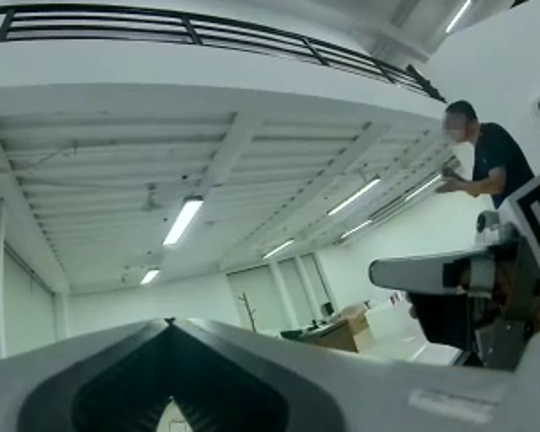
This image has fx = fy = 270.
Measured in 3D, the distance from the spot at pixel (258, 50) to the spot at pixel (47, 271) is 13.7 ft.
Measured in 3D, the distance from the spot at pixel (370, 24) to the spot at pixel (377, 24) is 0.7 ft.
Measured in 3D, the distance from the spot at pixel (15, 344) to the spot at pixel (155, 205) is 6.9 ft.
